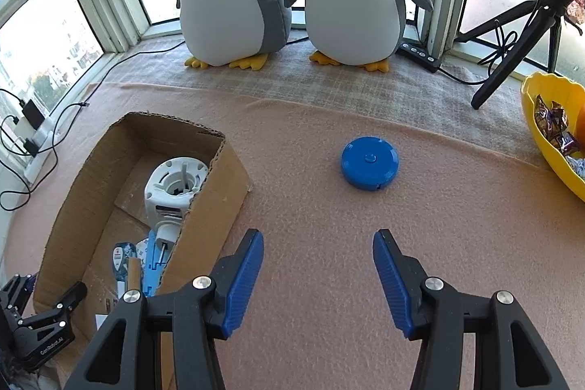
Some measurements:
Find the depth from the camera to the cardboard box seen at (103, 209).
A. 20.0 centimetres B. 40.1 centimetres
A.
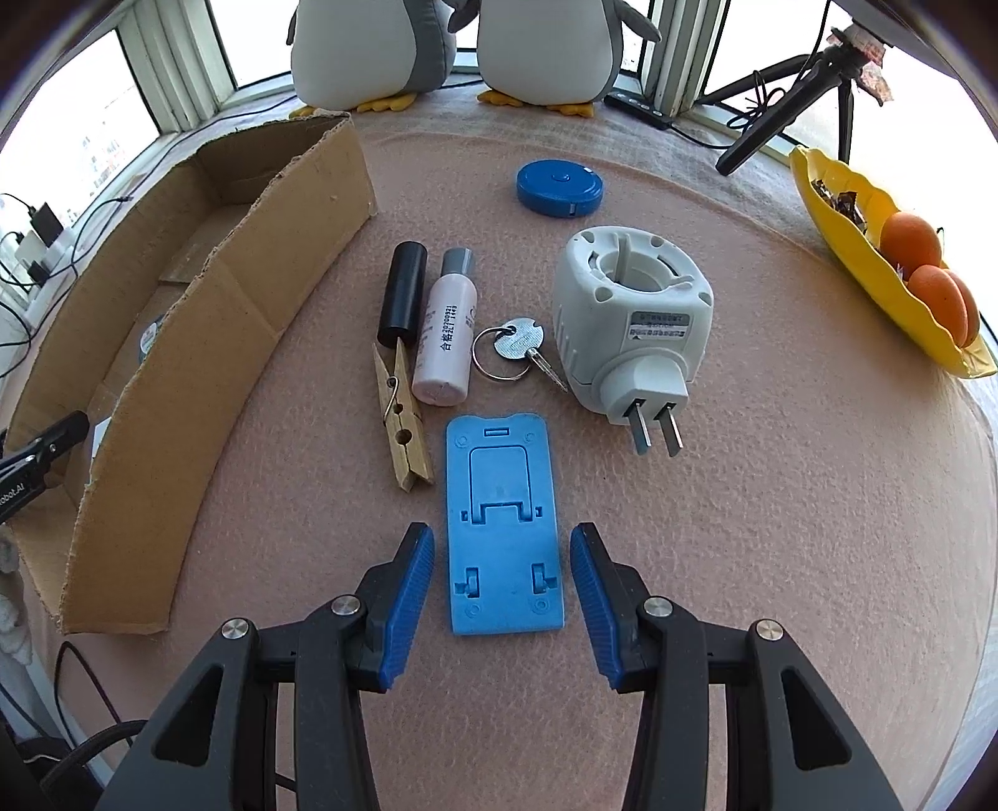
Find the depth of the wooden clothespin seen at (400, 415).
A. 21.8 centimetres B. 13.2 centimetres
B.
